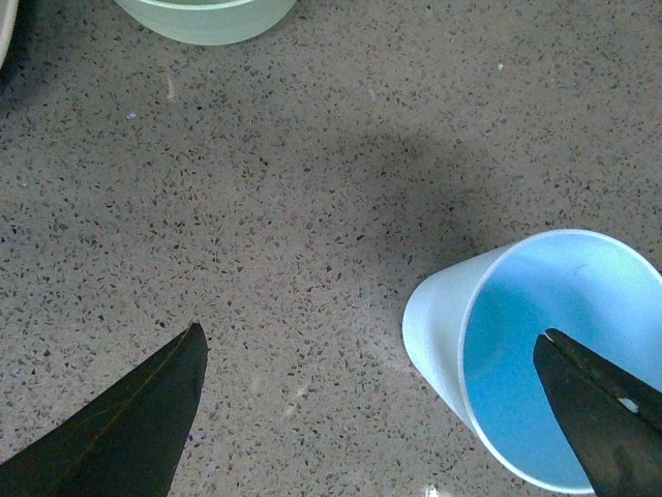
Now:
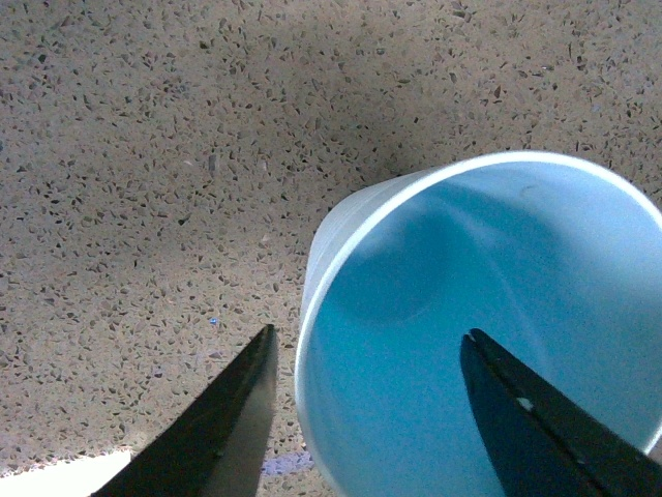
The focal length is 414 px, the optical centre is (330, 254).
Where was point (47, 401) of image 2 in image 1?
[391, 454]
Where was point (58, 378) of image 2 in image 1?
[403, 437]
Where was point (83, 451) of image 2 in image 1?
out of view
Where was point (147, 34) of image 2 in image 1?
[515, 207]
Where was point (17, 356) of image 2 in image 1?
[379, 413]
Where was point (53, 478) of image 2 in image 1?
out of view
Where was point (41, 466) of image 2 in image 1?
out of view
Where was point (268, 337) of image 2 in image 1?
on the gripper
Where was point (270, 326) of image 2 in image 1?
on the gripper
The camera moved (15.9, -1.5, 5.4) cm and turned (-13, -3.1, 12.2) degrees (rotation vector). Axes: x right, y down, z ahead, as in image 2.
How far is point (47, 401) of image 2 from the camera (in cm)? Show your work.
Match in image 1: (391, 454)
Lens distortion: small
With the camera's turn undone = (391, 454) rotated by (13, 3.1, -12.2) degrees = (438, 332)
Shift in x = 438 - 47 = 391 px
Pixels from centre = 438 - 330 = 108 px
Depth = (focal length * move right - pixels from centre * move ahead) / shift = (414 * 15.9 - 108 * 5.4) / 391 = (6582.6 - 583.2) / 391 = 5999.4 / 391 = 15.3 cm
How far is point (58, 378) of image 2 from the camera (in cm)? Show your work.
Match in image 1: (403, 437)
Lens distortion: small
With the camera's turn undone = (403, 437) rotated by (13, 3.1, -12.2) degrees = (446, 315)
Shift in x = 446 - 58 = 388 px
Pixels from centre = 446 - 330 = 116 px
Depth = (focal length * move right - pixels from centre * move ahead) / shift = (414 * 15.9 - 116 * 5.4) / 388 = (6582.6 - 626.4) / 388 = 5956.2 / 388 = 15.4 cm
